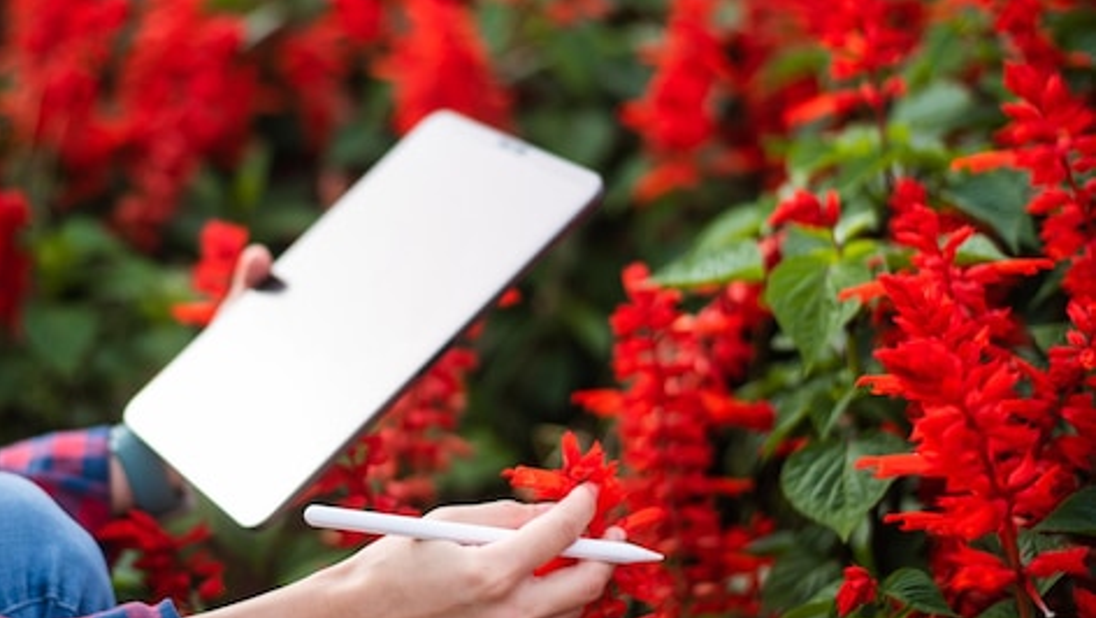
Input: will need to grip the white stylus at x=463, y=533, how wide is it
(in mm)
Output: 8
Input: For real, which is bigger: the tablet or the white stylus at x=463, y=533?
Output: tablet
Input: Estimate the actual length of the red salvia flower at x=967, y=407. (in mm)
Output: 175
Input: When you look at this photo, can you tell me which of the two, the red salvia flower at x=967, y=407 or the tablet, is positioned farther away from the camera that took it?
Output: tablet
